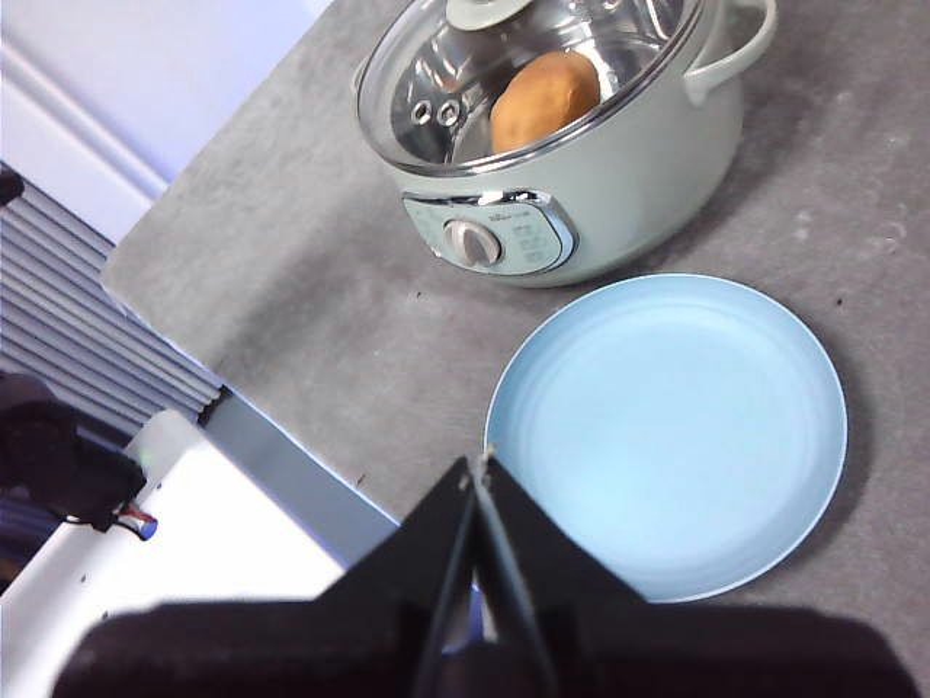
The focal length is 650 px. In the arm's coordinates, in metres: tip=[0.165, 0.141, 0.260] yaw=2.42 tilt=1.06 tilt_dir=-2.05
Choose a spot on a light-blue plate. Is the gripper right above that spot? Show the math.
Light-blue plate: pixel (666, 415)
Where the gripper would land: (671, 687)
Offset right in the image ≈ 0.023 m
Offset up in the image ≈ 0.142 m
Image right, in the arm's axes = (cos(yaw), sin(yaw)) = (cos(2.42), sin(2.42)) = (-0.751, 0.661)
Image up, in the arm's axes = (-sin(yaw), cos(yaw)) = (-0.661, -0.751)
Move = offset right * image right + offset up * image up = 0.023 * (-0.751, 0.661) + 0.142 * (-0.661, -0.751) = (-0.111, -0.091) m
Goal = tip + move = (0.165, 0.141) + (-0.111, -0.091) = (0.054, 0.050) m
Distance to move = sqrt((-0.111)^2 + (-0.091)^2) = 0.144 m
Lined up (within 0.02 m)? 0.144 >= 0.02, so no
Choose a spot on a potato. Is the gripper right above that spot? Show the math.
Potato: pixel (557, 87)
Where the gripper would land: (671, 687)
Offset right in the image ≈ 0.001 m
Offset up in the image ≈ 0.336 m
Image right, in the arm's axes = (cos(yaw), sin(yaw)) = (cos(2.42), sin(2.42)) = (-0.751, 0.661)
Image up, in the arm's axes = (-sin(yaw), cos(yaw)) = (-0.661, -0.751)
Move = offset right * image right + offset up * image up = 0.001 * (-0.751, 0.661) + 0.336 * (-0.661, -0.751) = (-0.223, -0.252) m
Goal = tip + move = (0.165, 0.141) + (-0.223, -0.252) = (-0.058, -0.111) m
Distance to move = sqrt((-0.223)^2 + (-0.252)^2) = 0.337 m
Lined up (within 0.02 m)? 0.337 >= 0.02, so no
